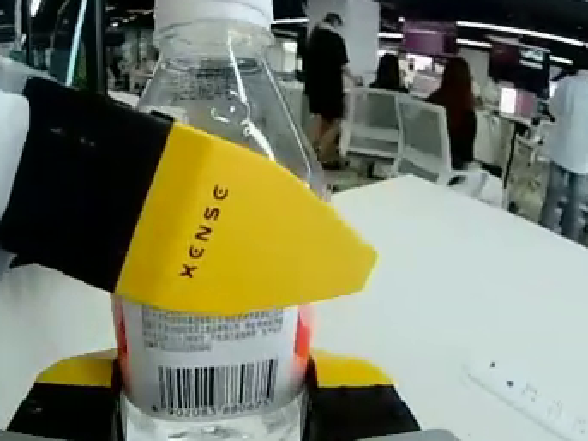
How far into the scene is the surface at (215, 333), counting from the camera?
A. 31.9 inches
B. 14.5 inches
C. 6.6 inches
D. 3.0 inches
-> D. 3.0 inches
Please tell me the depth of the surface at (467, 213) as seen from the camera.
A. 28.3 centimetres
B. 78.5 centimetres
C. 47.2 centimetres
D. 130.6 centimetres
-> B. 78.5 centimetres
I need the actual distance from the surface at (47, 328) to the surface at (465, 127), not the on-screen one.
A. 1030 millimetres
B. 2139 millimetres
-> B. 2139 millimetres
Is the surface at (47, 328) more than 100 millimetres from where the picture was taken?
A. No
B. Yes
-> B. Yes
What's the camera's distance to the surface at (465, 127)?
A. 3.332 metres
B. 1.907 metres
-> B. 1.907 metres
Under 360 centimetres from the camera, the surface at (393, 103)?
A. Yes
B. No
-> A. Yes
